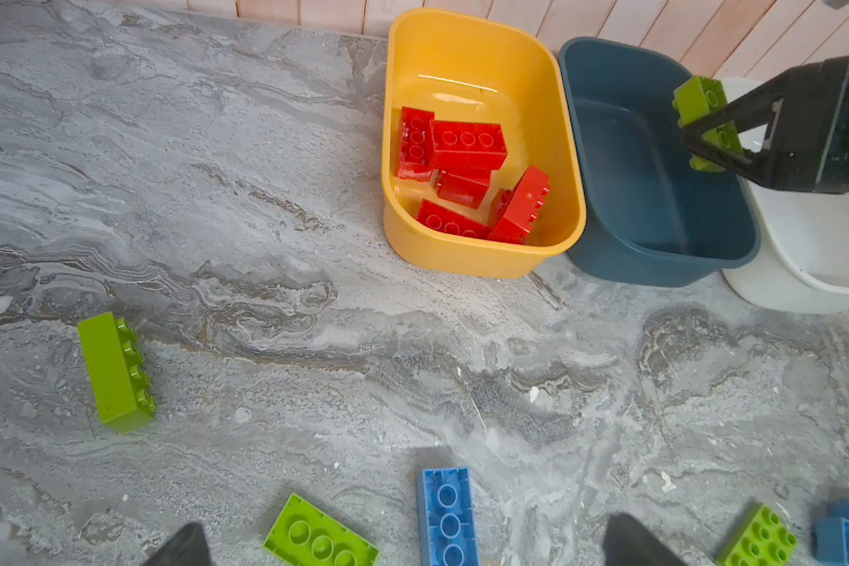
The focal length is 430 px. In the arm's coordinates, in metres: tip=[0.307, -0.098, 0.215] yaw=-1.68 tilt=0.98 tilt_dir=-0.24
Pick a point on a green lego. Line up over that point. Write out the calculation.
Green lego: pixel (320, 545)
Going straight down, the gripper lands at: (346, 539)
Gap right in the image ≈ -0.015 m
Gap up in the image ≈ -0.003 m
Image right, in the arm's axes = (cos(yaw), sin(yaw)) = (cos(-1.68), sin(-1.68)) = (-0.109, -0.994)
Image up, in the arm's axes = (-sin(yaw), cos(yaw)) = (0.994, -0.109)
Move = gap right × image right + gap up × image up = -0.015 × (-0.109, -0.994) + (-0.003) × (0.994, -0.109) = (-0.001, 0.015) m
Target = tip + move = (0.307, -0.098) + (-0.001, 0.015) = (0.306, -0.083) m
Length of the move = √((-0.001)² + 0.015²) = 0.015 m
Lined up before the move (within 0.02 m)? 0.015 < 0.02, so yes
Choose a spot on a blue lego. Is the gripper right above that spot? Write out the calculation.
Blue lego: pixel (445, 526)
Going straight down, the gripper lands at: (346, 539)
Gap right in the image ≈ 0.062 m
Gap up in the image ≈ 0.007 m
Image right, in the arm's axes = (cos(yaw), sin(yaw)) = (cos(-1.68), sin(-1.68)) = (-0.109, -0.994)
Image up, in the arm's axes = (-sin(yaw), cos(yaw)) = (0.994, -0.109)
Move = gap right × image right + gap up × image up = 0.062 × (-0.109, -0.994) + 0.007 × (0.994, -0.109) = (0.000, -0.062) m
Target = tip + move = (0.307, -0.098) + (0.000, -0.062) = (0.307, -0.160) m
Length of the move = √(0.000² + (-0.062)²) = 0.062 m
Lined up (within 0.02 m)? 0.062 ≥ 0.02, so no
